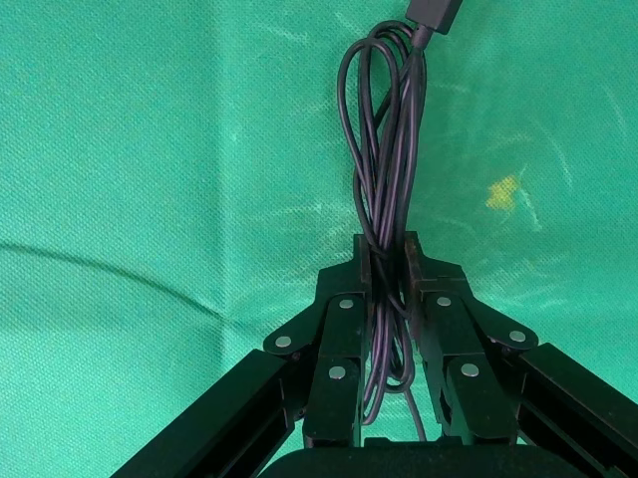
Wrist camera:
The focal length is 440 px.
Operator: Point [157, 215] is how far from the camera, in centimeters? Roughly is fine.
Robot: about 17 cm
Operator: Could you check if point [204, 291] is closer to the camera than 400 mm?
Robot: yes
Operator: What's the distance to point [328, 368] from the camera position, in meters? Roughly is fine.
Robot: about 0.09 m
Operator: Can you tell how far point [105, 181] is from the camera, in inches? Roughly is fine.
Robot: about 6 in
